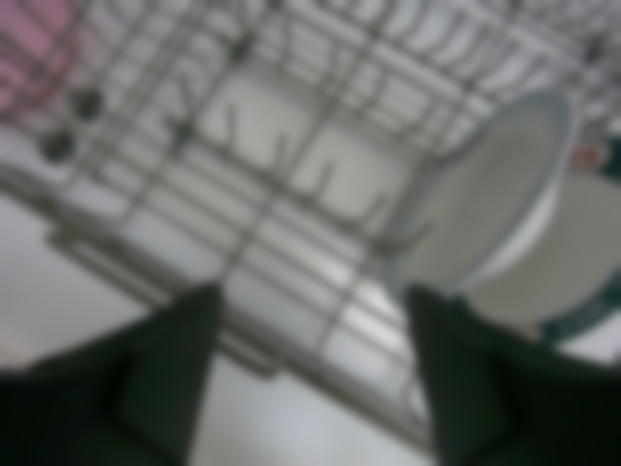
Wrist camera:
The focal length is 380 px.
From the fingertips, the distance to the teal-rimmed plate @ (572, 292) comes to 186 millimeters.
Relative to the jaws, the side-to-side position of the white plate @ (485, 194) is 118 millimeters right.
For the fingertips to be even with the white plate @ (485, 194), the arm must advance 108 millimeters.
